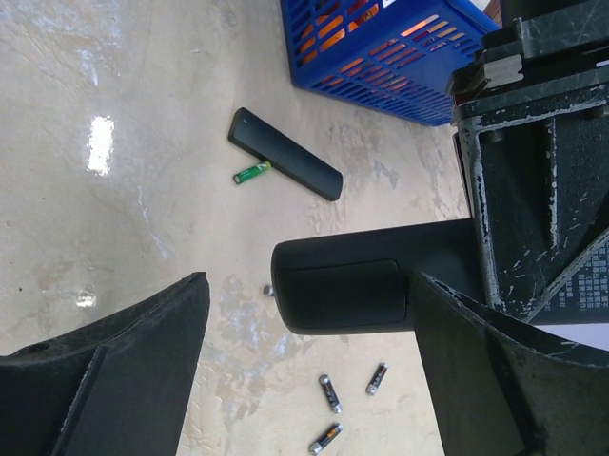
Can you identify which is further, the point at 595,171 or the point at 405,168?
the point at 405,168

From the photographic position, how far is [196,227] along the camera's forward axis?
328 mm

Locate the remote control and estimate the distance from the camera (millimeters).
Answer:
[343, 290], 158 millimeters

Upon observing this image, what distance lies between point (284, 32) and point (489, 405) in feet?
1.508

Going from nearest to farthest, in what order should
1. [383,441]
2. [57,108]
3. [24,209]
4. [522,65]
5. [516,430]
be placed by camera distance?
[516,430], [522,65], [24,209], [57,108], [383,441]

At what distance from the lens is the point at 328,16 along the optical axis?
0.387 meters

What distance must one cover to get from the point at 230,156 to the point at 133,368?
0.984 feet

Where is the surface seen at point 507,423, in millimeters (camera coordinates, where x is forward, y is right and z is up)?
(73, 39, -37)

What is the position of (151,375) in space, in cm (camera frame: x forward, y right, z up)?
(9.5, -4.1, -3.6)

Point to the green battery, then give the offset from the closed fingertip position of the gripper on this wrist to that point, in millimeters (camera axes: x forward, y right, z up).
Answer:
(252,173), offset (218, -57, 77)

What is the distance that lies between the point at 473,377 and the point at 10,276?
27.4cm

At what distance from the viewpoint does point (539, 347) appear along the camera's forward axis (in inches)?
2.91

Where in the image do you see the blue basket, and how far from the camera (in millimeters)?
(382, 52), 369 millimeters

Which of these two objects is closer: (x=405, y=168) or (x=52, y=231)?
(x=52, y=231)

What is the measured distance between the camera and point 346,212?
0.466 m

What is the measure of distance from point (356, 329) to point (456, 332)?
0.227 ft

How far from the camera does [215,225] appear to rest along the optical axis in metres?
0.341

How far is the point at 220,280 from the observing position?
335 mm

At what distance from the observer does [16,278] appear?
238 mm

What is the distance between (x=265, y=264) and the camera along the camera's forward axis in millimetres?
372
